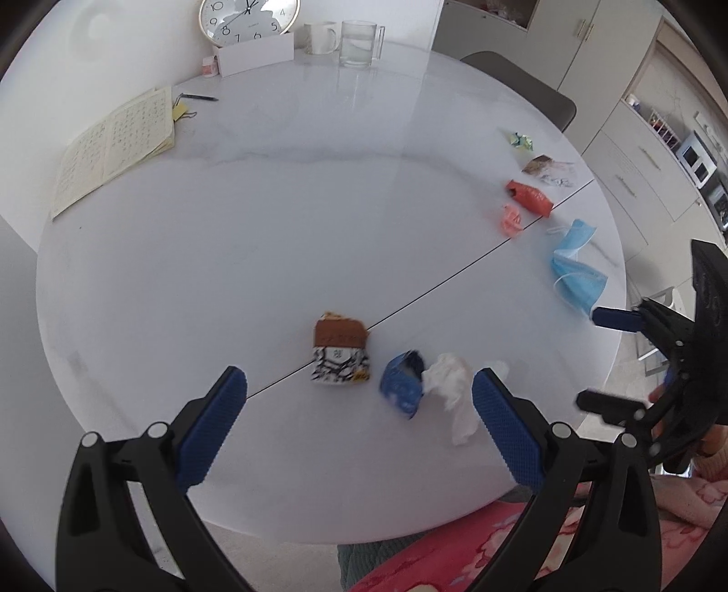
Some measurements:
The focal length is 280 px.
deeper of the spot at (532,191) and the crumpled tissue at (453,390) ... the spot at (532,191)
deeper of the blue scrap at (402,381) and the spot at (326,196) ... the spot at (326,196)
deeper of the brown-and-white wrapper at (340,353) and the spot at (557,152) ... the spot at (557,152)
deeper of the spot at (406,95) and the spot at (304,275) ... the spot at (406,95)
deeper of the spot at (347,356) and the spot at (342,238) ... the spot at (342,238)
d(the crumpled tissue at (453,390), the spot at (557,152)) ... 62.9 cm
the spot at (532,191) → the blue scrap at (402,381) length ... 34.4 cm
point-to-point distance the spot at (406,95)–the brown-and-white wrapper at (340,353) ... 51.9 cm
